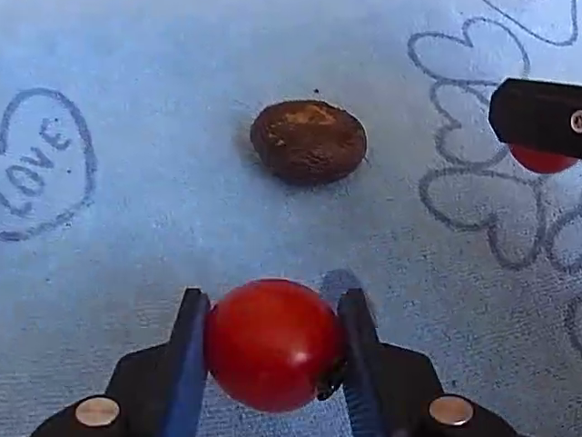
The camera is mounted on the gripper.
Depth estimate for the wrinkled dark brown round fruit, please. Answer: approx. 19.2 centimeters
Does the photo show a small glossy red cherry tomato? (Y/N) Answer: Y
